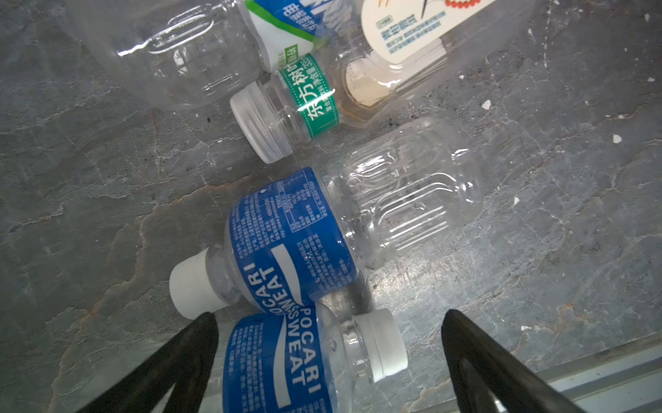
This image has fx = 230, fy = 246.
relative to the white cap @ (380, 333), is the blue-labelled bottle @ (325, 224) down or up in the photo up
The white cap @ (380, 333) right of hand? Return a boolean. true
